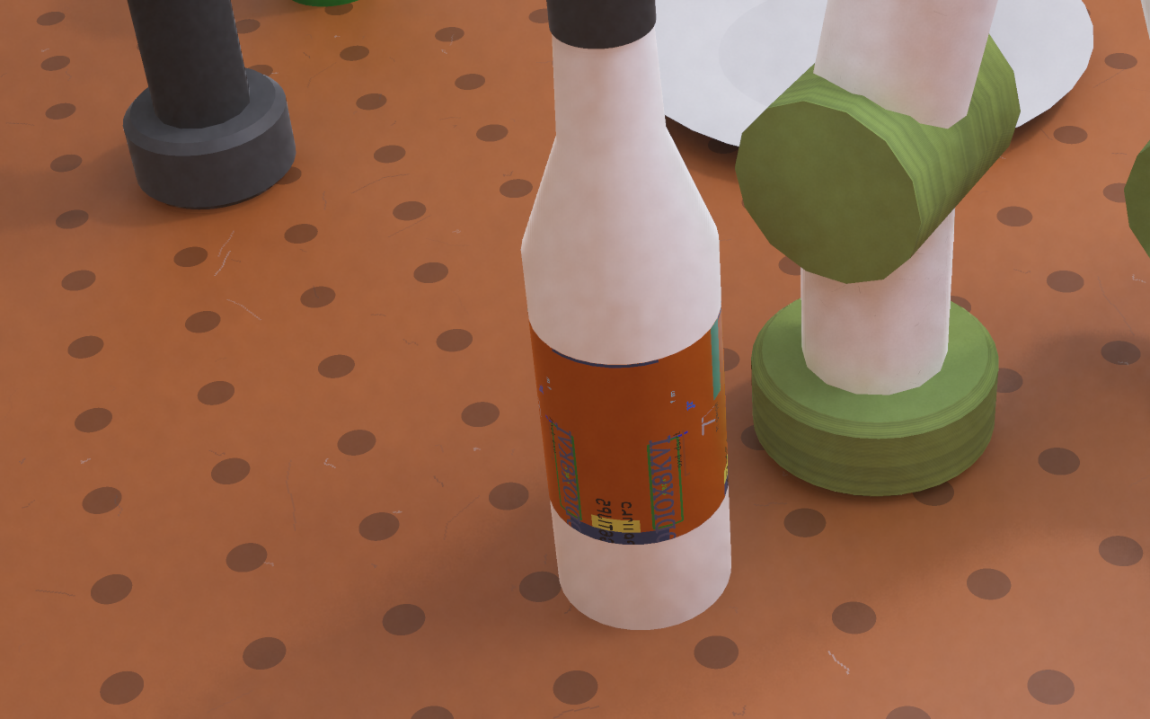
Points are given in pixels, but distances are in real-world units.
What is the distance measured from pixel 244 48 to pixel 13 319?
8.80 inches

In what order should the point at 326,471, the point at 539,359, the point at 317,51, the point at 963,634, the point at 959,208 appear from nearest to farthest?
the point at 539,359, the point at 963,634, the point at 326,471, the point at 959,208, the point at 317,51

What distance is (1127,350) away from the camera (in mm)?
755

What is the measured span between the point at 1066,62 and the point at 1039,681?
14.18 inches

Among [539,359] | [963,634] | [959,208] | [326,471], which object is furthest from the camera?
[959,208]

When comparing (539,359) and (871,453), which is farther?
(871,453)

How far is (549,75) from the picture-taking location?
945 millimetres

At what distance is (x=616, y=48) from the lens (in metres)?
0.541

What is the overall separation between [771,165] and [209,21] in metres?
0.306

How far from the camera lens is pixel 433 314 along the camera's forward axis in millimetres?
806

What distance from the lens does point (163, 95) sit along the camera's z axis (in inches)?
33.83

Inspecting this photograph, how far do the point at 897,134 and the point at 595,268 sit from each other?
0.362ft

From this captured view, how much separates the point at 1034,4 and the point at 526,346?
32.6 cm

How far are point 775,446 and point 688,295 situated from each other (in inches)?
5.62

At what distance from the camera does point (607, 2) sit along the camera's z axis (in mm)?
531

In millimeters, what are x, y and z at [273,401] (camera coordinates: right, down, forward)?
(-117, 16, 771)

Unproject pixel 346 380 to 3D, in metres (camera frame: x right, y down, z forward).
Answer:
(-0.090, 0.008, 0.777)

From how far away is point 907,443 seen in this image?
0.683 m

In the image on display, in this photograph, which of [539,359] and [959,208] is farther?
[959,208]

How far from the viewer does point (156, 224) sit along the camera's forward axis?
87.3 cm

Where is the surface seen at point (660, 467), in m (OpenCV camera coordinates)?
(0.027, 0.034, 0.618)

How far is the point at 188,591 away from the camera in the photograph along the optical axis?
0.693 meters

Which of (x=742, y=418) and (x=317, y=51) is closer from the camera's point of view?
(x=742, y=418)
